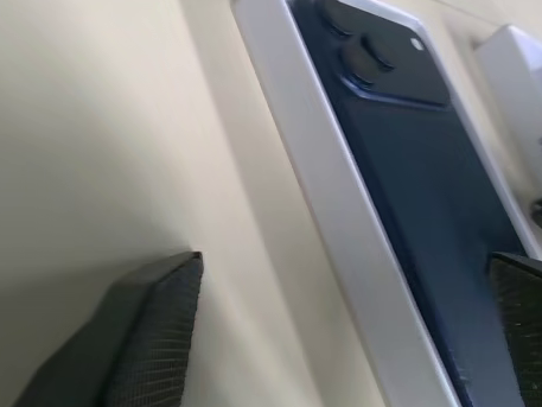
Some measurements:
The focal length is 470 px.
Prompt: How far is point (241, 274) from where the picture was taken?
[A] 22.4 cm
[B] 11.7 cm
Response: B

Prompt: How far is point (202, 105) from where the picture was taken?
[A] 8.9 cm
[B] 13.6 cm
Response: B

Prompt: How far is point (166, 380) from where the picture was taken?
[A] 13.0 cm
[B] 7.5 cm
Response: B

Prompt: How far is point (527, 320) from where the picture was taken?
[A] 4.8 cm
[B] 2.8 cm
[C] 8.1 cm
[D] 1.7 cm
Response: C

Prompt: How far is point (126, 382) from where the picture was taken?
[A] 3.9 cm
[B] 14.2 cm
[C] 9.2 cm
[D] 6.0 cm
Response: D

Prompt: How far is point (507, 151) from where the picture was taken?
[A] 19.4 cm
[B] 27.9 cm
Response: B

